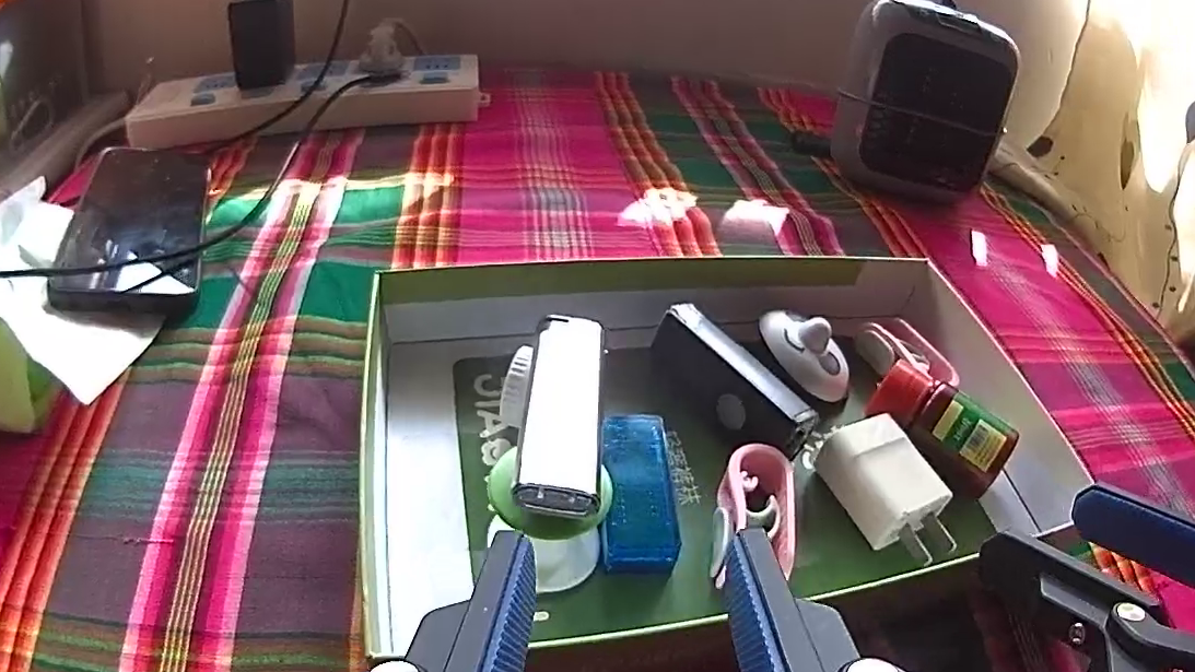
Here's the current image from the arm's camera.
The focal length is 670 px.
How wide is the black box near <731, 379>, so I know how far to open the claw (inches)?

1.1 inches

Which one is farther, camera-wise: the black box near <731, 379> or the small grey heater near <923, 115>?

The small grey heater

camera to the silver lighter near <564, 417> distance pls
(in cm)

18.2 centimeters

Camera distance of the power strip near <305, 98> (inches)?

14.8 inches

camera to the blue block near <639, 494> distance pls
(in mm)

198 millimeters

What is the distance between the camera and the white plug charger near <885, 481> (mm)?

208 millimeters

